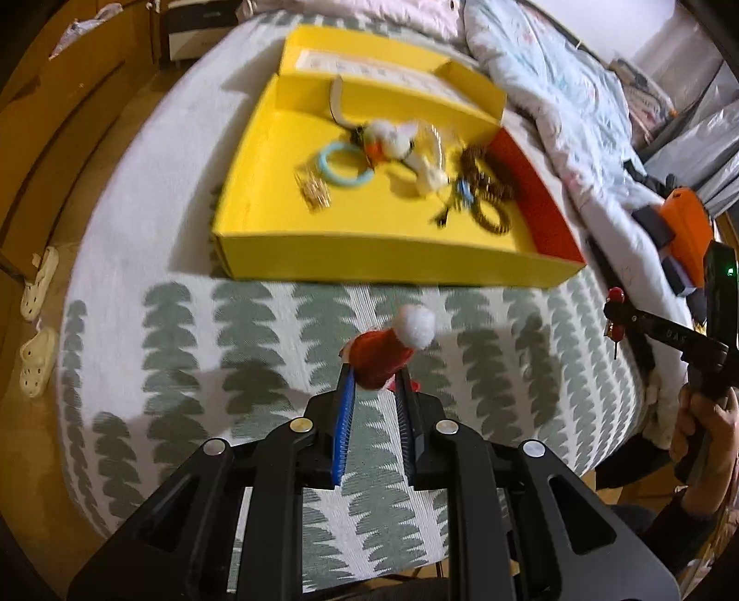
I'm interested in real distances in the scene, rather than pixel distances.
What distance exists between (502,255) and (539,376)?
13.9 centimetres

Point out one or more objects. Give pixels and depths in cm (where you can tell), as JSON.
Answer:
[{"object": "red Santa-hat hair clip", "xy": [386, 349], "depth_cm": 9.6}, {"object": "yellow box", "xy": [370, 264], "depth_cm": 20.2}, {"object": "gold leaf clip", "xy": [315, 192], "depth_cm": 24.1}, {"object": "blue ring", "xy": [344, 167]}, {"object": "white bunny clip", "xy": [393, 137], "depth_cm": 24.7}]

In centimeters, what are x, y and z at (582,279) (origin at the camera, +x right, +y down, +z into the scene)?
(30.4, -3.2, 32.8)

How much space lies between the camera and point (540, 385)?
0.246 metres

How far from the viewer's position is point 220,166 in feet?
0.744

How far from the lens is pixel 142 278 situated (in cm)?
17.5

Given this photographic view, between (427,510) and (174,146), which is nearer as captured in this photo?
(427,510)

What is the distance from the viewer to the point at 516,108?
0.520 m

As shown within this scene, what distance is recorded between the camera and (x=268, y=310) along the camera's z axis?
0.201m

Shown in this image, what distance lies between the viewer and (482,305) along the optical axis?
0.254 meters

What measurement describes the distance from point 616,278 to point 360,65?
56.2cm

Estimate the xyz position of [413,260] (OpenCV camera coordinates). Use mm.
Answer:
(30, -30, 203)

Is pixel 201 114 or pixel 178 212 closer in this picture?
pixel 178 212

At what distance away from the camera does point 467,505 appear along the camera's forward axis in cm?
4.6

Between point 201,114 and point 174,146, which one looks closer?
point 174,146

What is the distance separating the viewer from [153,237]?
18.8cm

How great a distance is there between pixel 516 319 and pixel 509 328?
1.4 cm

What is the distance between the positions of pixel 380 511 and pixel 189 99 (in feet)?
1.707
